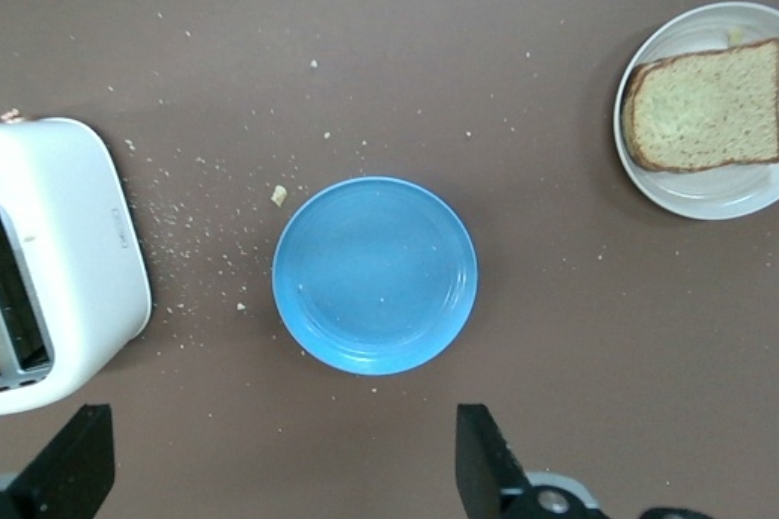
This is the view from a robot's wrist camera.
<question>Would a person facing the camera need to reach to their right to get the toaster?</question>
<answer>Yes.</answer>
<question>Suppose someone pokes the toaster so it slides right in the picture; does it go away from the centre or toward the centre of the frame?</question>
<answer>Toward the centre.</answer>
